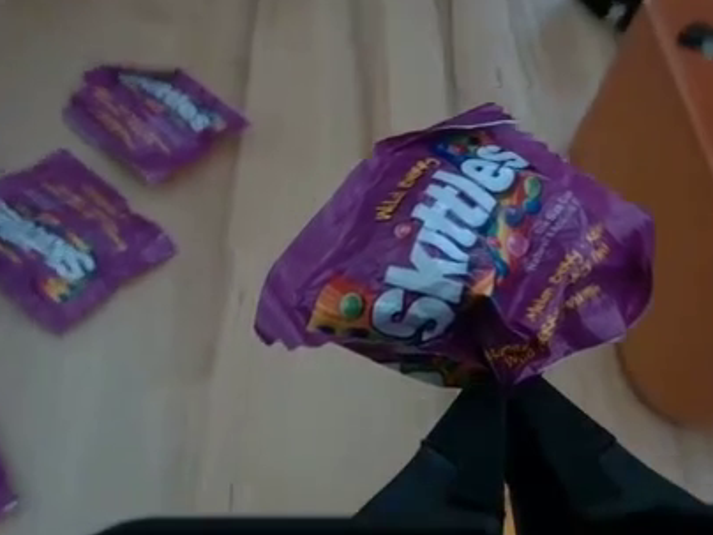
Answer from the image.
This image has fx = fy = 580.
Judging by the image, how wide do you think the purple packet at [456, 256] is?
5.1 cm
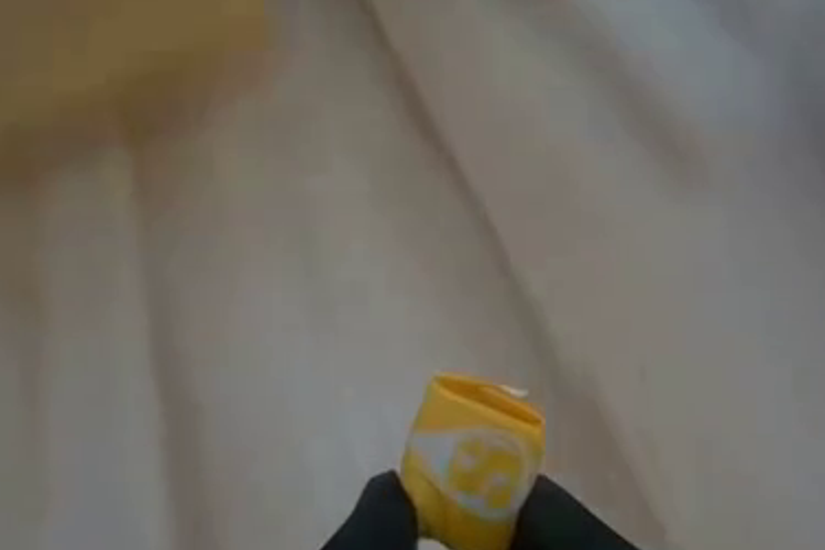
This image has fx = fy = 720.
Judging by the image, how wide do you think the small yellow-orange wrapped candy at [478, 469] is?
1.9 cm
